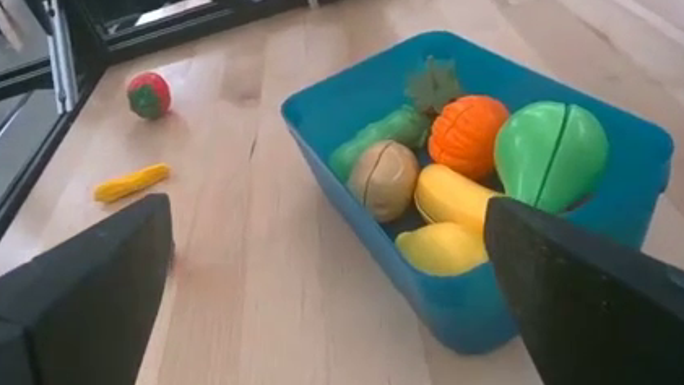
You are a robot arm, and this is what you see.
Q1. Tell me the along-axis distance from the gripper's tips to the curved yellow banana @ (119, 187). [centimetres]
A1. approx. 30.9 cm

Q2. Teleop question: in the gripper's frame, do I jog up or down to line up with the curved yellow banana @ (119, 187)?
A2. down

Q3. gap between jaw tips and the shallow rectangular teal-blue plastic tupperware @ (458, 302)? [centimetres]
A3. approx. 12.7 cm

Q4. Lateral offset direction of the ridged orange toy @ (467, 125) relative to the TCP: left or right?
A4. right

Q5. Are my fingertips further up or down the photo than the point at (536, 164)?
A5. down

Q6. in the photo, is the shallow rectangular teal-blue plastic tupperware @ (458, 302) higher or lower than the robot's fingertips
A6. lower

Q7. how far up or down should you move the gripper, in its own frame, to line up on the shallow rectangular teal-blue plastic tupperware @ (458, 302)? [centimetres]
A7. 8.1 cm down

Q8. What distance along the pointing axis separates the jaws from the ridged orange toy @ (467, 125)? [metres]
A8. approx. 0.193 m

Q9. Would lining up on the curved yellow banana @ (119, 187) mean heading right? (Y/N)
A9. N

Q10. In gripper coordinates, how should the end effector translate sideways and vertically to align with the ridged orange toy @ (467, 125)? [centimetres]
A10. 9.4 cm right, then 4.5 cm down

